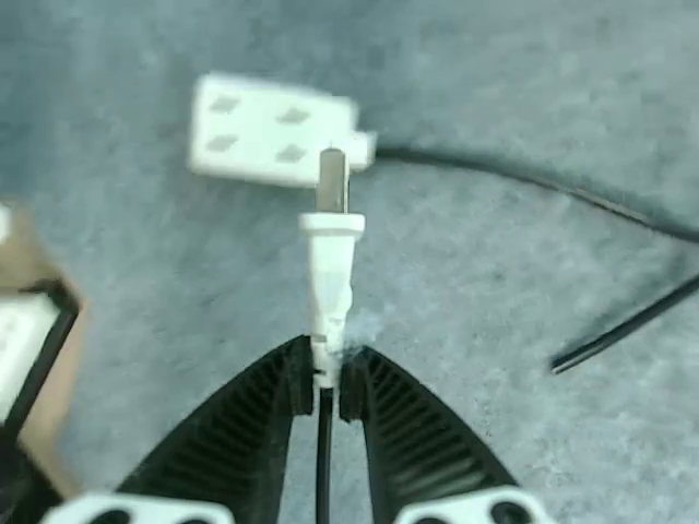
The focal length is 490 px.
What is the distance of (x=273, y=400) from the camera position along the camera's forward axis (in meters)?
0.10

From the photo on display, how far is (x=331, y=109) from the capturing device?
154mm

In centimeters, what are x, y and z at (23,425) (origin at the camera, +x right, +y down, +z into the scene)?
(-12.7, 6.1, 18.4)

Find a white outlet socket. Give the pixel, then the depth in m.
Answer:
[272,131], 0.153 m

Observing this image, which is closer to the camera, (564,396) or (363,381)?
(363,381)

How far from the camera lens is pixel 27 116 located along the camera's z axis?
0.17m

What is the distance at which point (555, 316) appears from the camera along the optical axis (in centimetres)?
18.5

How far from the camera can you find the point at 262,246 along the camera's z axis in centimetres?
17.7

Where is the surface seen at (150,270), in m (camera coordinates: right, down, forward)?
(-0.075, 0.003, 0.176)

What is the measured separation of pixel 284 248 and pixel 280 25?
0.249 ft

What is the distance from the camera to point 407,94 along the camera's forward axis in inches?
6.77

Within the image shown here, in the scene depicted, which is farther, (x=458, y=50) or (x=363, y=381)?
(x=458, y=50)

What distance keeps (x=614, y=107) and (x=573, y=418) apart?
0.12 metres

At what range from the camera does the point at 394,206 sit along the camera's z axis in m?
0.18

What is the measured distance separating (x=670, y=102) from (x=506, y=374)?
0.11 meters

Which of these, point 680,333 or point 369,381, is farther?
point 680,333

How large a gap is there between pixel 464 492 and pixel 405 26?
5.84 inches

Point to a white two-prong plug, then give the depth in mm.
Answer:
[327,262], 105 mm

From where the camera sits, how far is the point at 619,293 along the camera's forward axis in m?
0.18
